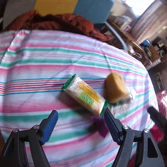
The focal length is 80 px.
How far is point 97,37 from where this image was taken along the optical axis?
36.7cm

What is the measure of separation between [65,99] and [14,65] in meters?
0.162

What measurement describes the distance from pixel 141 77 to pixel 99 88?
1.263 feet

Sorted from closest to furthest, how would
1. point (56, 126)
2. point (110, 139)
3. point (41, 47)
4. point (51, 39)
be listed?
point (56, 126)
point (110, 139)
point (41, 47)
point (51, 39)

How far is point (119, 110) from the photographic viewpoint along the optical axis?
0.710 ft

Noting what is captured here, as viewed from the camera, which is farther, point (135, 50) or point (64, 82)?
point (135, 50)

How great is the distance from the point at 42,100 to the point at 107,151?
0.204 meters

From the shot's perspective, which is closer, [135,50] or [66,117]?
[66,117]

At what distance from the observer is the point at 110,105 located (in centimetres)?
21.0

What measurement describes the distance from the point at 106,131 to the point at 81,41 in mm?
311

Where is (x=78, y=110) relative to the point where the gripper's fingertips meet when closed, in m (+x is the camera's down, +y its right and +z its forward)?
(0.013, -0.006, 0.038)

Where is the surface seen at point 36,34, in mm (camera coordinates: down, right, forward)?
(-188, -172, 213)

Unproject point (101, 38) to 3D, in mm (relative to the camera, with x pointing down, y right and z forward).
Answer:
(-283, 116, 427)

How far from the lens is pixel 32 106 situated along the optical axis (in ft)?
0.416

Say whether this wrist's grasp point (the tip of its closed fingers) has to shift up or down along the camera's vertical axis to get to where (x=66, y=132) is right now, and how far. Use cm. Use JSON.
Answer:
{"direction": "down", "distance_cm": 5.1}

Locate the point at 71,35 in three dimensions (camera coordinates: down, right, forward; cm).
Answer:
(-19.6, -4.6, 27.8)

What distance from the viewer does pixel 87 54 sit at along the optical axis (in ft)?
0.851

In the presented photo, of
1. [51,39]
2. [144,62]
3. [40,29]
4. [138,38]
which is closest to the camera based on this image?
[51,39]

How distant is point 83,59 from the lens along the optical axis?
240 mm

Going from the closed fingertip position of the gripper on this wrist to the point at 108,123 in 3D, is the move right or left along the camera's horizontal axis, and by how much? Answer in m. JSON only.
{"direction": "right", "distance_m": 0.039}

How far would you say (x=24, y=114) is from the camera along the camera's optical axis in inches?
4.42

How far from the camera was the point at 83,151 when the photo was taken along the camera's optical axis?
12.4cm

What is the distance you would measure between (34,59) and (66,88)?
0.394ft

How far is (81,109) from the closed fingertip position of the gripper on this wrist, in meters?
0.043

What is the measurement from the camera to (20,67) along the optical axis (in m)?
0.145

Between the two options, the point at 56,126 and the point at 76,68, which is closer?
the point at 56,126

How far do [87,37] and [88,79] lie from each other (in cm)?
23.3
